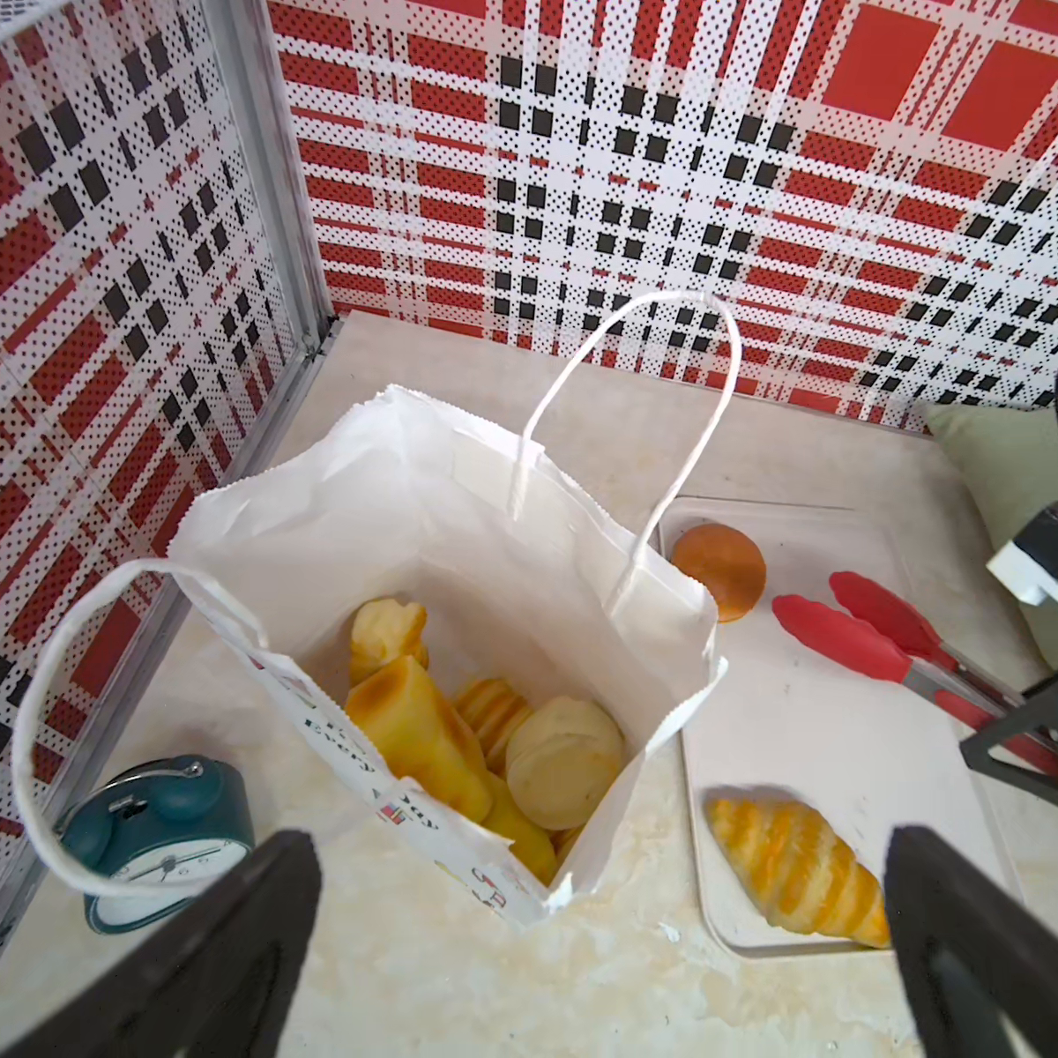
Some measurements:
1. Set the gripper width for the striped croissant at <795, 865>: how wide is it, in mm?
Roughly 77 mm.
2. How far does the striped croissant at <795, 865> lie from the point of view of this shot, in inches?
Roughly 16.4 in.
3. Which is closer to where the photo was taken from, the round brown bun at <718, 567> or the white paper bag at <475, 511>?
The white paper bag.
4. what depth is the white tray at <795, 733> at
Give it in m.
Roughly 0.521 m.
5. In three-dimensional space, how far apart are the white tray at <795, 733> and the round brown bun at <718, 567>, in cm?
Roughly 15.0 cm.
